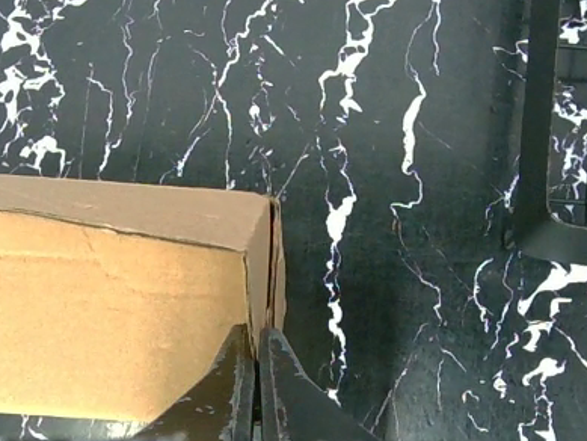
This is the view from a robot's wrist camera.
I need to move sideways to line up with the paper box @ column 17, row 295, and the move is 0.06 meters to the left.
